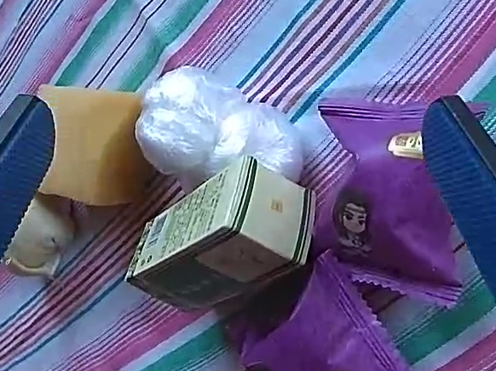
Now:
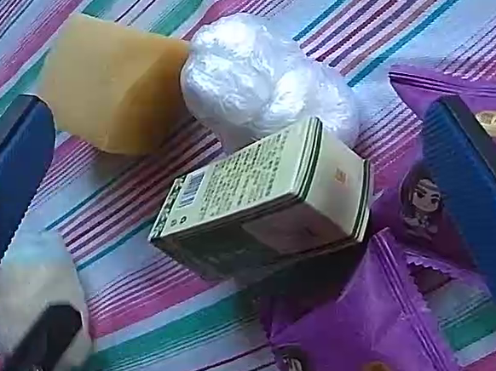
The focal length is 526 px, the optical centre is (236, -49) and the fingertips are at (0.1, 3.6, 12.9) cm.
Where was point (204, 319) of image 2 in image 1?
[193, 349]
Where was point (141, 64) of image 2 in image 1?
[112, 122]
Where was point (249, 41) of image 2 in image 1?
[190, 91]
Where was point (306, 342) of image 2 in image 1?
[269, 360]
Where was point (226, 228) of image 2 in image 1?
[183, 262]
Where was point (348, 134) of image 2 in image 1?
[291, 166]
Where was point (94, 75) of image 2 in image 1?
[72, 137]
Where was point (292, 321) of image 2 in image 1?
[258, 342]
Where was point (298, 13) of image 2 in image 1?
[242, 59]
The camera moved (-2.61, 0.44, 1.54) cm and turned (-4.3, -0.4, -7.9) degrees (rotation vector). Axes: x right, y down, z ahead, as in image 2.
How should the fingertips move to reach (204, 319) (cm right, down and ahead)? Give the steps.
Match in image 1: (193, 349)
Lens distortion: too large to triangulate
Estimated depth ≈ 17.5 cm
Right of the camera ≈ -1.3 cm
Down from the camera ≈ 15.0 cm
Offset = (right, down, depth) − fingertips = (-1.3, 15.0, 17.5) − (0.1, 3.6, 12.9) = (-1.4, 11.4, 4.6) cm
Would closing now pinch that exact spot? no
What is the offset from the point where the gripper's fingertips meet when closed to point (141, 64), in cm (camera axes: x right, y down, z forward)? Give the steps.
Match in image 1: (112, 122)
Lens distortion: too large to triangulate
Estimated depth ≈ 21.1 cm
Right of the camera ≈ -3.9 cm
Down from the camera ≈ 4.7 cm
Offset = (right, down, depth) − fingertips = (-3.9, 4.7, 21.1) − (0.1, 3.6, 12.9) = (-4.0, 1.1, 8.2) cm
Would closing now pinch that exact spot? no
